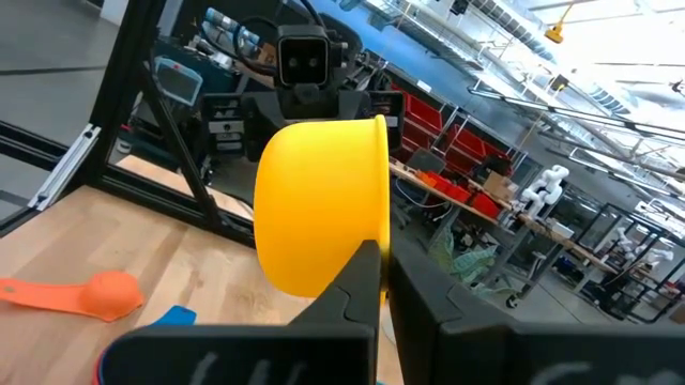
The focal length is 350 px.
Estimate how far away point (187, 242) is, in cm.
59.3
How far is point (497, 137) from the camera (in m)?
5.149
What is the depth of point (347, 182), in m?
0.110
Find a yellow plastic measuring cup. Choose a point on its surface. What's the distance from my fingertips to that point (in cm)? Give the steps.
Where the fingertips would meet: pixel (377, 253), depth ≈ 10.9 cm
Yellow plastic measuring cup: pixel (322, 187), depth ≈ 11.0 cm
Ahead = object depth - fingertip depth = 11.0 - 10.9 = 0.1 cm
Right of the fingertips ≈ -1.7 cm
Down from the fingertips ≈ -2.1 cm
Total distance = sqrt(ahead^2 + right^2 + down^2) = sqrt(0.1^2 + (-1.7)^2 + (-2.1)^2) = 2.7 cm
